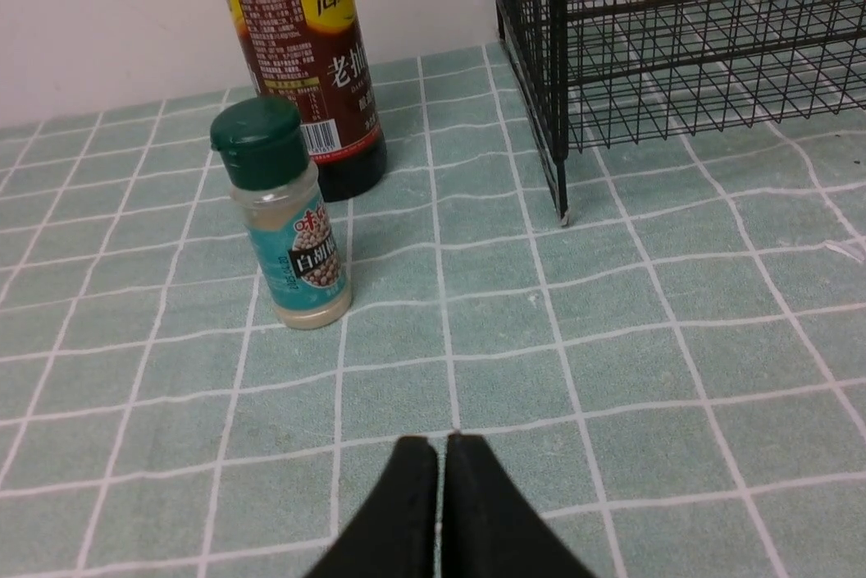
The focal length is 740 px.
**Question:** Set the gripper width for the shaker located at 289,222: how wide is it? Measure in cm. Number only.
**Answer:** 3.5

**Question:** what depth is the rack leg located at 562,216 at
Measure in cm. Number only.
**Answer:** 37.8

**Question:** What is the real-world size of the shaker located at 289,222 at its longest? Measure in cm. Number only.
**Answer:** 10.6

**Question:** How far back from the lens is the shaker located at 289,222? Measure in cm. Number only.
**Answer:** 31.0

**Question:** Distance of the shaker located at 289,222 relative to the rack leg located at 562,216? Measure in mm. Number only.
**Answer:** 144

